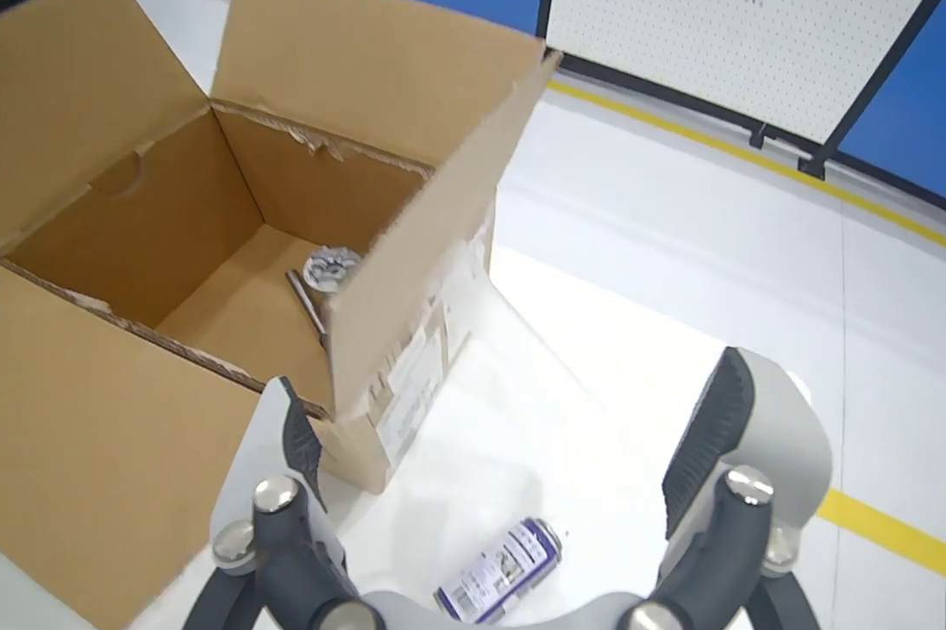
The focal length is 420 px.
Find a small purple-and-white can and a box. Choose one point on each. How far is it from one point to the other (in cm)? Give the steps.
Small purple-and-white can: pixel (498, 571), depth ≈ 29.9 cm
Box: pixel (84, 93), depth ≈ 29.8 cm
Gap across the image ≈ 48.5 cm
Depth gap = 29.9 - 29.8 = 0.1 cm
Straight-line distance = √(gap across the image² + depth gap²) = √(48.5² + 0.1²) = 48.5 cm
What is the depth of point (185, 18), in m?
1.869
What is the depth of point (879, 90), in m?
1.662
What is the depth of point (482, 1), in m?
2.003
